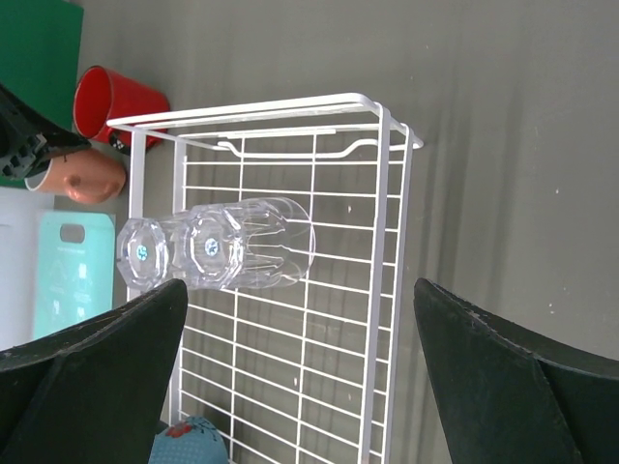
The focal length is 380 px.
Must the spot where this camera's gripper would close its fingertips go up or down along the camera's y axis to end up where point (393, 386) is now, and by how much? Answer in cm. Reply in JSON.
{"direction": "down", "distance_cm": 10.0}

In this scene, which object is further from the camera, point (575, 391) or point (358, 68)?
point (358, 68)

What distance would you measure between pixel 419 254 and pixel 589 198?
12.8 centimetres

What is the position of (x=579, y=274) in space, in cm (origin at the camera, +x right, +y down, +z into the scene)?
(19.2, 2.8, 26.6)

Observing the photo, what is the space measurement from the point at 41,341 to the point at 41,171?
0.459 meters

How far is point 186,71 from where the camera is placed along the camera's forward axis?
0.492m

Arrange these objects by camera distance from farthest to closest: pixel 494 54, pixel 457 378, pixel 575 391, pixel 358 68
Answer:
pixel 358 68, pixel 494 54, pixel 457 378, pixel 575 391

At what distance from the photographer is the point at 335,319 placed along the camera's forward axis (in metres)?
0.367

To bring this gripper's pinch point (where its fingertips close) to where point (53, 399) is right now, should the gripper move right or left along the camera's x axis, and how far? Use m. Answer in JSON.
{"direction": "left", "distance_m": 0.044}

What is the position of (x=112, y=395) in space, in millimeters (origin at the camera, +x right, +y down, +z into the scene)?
(-48, 39, 91)

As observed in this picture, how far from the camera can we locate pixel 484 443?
3.59 inches

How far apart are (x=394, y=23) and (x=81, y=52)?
1.840 ft

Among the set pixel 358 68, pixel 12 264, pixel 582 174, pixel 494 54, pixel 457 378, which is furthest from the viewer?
pixel 12 264

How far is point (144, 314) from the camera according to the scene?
0.109 metres

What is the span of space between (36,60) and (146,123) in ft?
1.237

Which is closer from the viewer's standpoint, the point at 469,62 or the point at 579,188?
the point at 579,188

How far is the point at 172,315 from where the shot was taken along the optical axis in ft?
0.432

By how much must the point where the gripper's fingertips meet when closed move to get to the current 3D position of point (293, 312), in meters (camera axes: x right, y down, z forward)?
(-0.013, 0.060, 0.245)

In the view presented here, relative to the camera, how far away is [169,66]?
1.670 feet

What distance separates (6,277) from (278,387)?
0.594 m

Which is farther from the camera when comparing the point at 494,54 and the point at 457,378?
the point at 494,54

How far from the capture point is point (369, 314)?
0.242 meters

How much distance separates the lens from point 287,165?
40.0cm

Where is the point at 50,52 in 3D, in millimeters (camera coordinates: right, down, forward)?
(-419, -296, 606)

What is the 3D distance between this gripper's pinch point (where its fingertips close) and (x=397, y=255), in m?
0.155

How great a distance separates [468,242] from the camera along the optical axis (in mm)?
306

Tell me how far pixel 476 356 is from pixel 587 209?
0.769 feet
